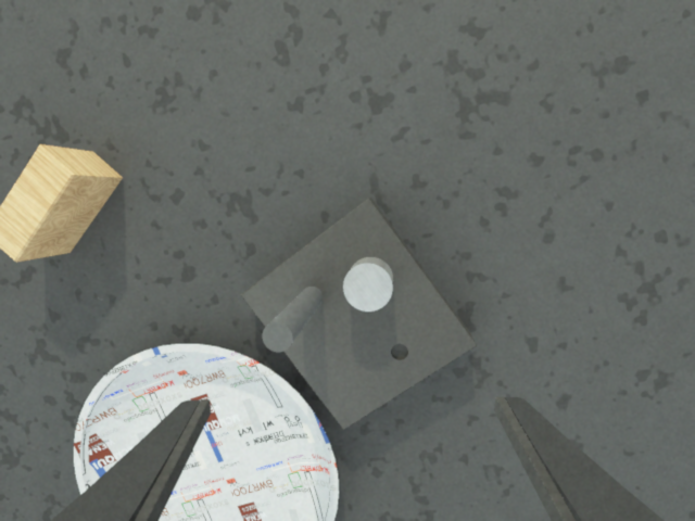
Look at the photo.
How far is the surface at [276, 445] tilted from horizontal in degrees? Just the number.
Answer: 0
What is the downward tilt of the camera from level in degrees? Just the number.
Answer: 79
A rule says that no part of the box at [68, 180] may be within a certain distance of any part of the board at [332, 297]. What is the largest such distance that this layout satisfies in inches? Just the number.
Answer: 3.4
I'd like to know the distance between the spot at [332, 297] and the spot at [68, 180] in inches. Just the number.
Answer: 4.9
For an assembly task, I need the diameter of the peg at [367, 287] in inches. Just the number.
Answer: 0.8
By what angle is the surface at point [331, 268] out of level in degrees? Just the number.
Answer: 0
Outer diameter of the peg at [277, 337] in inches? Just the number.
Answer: 0.4
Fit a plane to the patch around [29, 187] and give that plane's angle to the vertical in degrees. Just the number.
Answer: 90
